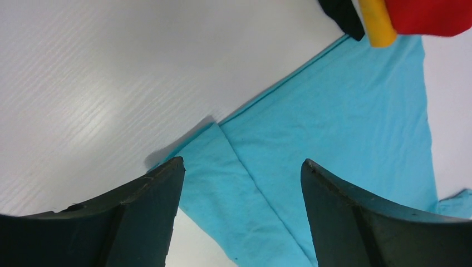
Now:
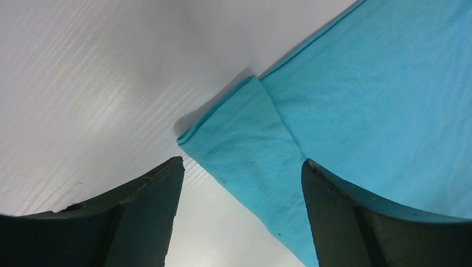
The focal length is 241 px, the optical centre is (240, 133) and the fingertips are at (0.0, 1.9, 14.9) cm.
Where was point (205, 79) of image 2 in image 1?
[173, 123]
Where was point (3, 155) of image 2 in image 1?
out of view
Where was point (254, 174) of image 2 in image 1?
[213, 203]
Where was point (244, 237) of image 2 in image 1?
[204, 260]
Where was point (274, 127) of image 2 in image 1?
[231, 163]
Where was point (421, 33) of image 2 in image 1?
[352, 92]
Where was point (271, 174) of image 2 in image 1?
[229, 203]
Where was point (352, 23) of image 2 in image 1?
[296, 83]
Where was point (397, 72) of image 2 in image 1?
[335, 122]
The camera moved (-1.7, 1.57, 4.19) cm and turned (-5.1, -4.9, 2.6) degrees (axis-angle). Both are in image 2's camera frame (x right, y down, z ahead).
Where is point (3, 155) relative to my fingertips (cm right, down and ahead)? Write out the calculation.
In image 1: out of view, so can't triangulate
Depth ~ 17.2 cm
Right of the camera ~ -17.1 cm
Down from the camera ~ 1.6 cm
Offset = (right, down, depth) - fingertips = (-17.1, 1.6, 17.2) - (0.0, 1.9, 14.9) = (-17.1, -0.3, 2.3) cm
Would the fingertips close on that exact spot? no
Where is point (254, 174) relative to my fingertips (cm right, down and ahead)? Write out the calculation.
In image 1: (213, 203)
Lens distortion: small
Without the rotation = (213, 203) rotated by (5.1, 4.9, -2.6) degrees = (237, 181)
Parallax in x = 237 - 254 = -17 px
Pixels from centre = 237 - 240 = -3 px
Depth = (focal length * move right - pixels from centre * move ahead) / parallax = (241 * (-1.7) - (-3) * 4.19) / (-17) = (-409.7 - (-12.57)) / (-17) = -397.13 / (-17) = 23.4 cm
Right of the camera = (x - centre x) * depth / focal length = (254 - 240) * 23.4 / 241 = 1.4 cm
Down from the camera = (y - centre y) * depth / focal length = (174 - 133) * 23.4 / 241 = 4.0 cm
Offset = (right, down, depth) - fingertips = (1.4, 4.0, 23.4) - (0.0, 1.9, 14.9) = (1.4, 2.1, 8.5) cm
Would the fingertips close on that exact spot? no
